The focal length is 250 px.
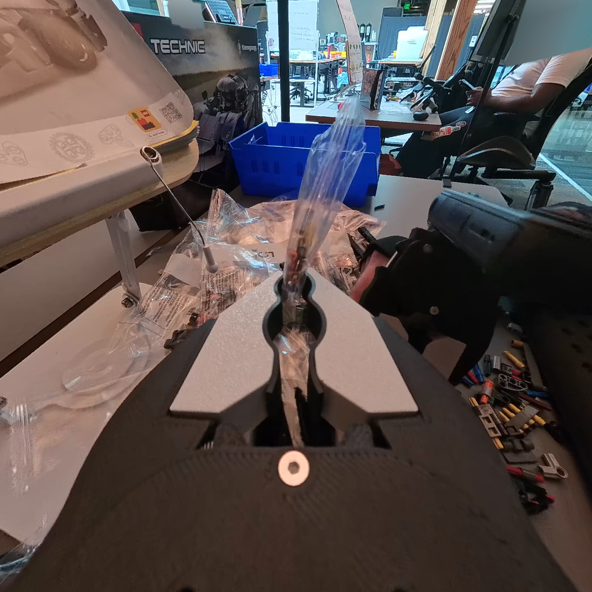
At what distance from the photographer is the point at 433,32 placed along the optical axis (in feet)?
14.837

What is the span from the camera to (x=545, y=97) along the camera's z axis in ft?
4.163

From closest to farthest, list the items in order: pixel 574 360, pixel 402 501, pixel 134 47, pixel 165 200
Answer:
1. pixel 402 501
2. pixel 134 47
3. pixel 574 360
4. pixel 165 200

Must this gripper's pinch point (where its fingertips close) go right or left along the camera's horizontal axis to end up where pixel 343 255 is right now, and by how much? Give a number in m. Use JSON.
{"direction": "right", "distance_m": 0.063}

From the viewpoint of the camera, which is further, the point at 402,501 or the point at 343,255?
the point at 343,255

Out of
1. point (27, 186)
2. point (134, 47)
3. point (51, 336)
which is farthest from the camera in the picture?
point (51, 336)

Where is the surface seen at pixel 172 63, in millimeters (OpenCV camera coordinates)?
(-176, -332, 354)

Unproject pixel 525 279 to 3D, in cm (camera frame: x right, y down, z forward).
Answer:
(8.1, -0.6, 8.7)

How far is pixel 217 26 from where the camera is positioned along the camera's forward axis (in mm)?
414

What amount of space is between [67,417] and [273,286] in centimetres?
23.6

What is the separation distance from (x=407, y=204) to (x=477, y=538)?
56.4 centimetres

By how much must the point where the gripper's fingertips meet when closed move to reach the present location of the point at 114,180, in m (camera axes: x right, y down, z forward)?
(-0.113, -0.056, 0.003)

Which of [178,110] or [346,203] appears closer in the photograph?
[178,110]

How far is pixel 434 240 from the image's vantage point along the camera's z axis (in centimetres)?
16.3

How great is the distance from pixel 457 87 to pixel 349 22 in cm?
119.7

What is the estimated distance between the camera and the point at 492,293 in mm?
163

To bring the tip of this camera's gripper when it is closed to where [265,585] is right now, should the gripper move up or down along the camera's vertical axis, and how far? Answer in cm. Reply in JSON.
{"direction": "down", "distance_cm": 5.8}

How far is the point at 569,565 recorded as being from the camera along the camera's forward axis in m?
0.154

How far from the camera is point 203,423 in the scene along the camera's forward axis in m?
0.061

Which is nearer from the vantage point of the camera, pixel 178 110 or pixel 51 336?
pixel 178 110

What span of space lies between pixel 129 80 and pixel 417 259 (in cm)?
24.5

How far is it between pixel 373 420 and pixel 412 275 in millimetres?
129

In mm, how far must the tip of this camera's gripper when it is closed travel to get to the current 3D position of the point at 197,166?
413

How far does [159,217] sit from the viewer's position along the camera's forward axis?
1.402ft

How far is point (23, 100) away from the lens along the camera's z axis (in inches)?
5.46

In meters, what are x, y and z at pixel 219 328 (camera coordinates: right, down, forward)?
(-0.027, 0.012, 0.089)

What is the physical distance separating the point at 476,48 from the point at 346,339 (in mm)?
1904
